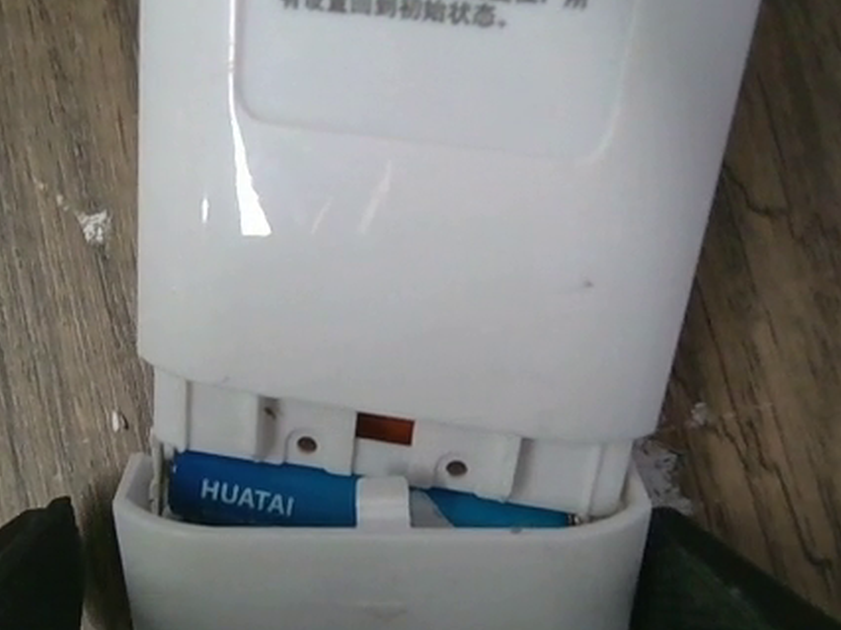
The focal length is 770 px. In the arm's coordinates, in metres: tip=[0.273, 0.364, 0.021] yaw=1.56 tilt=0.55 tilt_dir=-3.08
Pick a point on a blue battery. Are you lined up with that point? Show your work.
Blue battery: at (214, 490)
Spot straight below the gripper: (384, 556)
Gap right in the image: about -0.017 m
Gap up in the image: about 0.011 m
Image right, in the arm's axes = (cos(yaw), sin(yaw)) = (cos(1.56), sin(1.56)) = (0.011, 1.000)
Image up, in the arm's axes = (-sin(yaw), cos(yaw)) = (-1.000, 0.011)
Move = gap right * image right + gap up * image up = -0.017 * (0.011, 1.000) + 0.011 * (-1.000, 0.011) = (-0.011, -0.017) m
Goal = tip + move = (0.273, 0.364) + (-0.011, -0.017) = (0.262, 0.347) m
Length of the move = sqrt((-0.011)^2 + (-0.017)^2) = 0.02025 m
Lined up (within 0.02 m)? 0.02025 >= 0.02, so no
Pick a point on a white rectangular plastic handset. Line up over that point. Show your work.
White rectangular plastic handset: at (447, 32)
Spot straight below the gripper: (384, 556)
Gap right in the image: about 0.006 m
Gap up in the image: about 0.051 m
Image right, in the arm's axes = (cos(yaw), sin(yaw)) = (cos(1.56), sin(1.56)) = (0.011, 1.000)
Image up, in the arm's axes = (-sin(yaw), cos(yaw)) = (-1.000, 0.011)
Move = gap right * image right + gap up * image up = 0.006 * (0.011, 1.000) + 0.051 * (-1.000, 0.011) = (-0.051, 0.007) m
Goal = tip + move = (0.273, 0.364) + (-0.051, 0.007) = (0.222, 0.371) m
Length of the move = sqrt((-0.051)^2 + 0.007^2) = 0.051 m
Lined up before the move (within 0.02 m)? 0.051 >= 0.02, so no
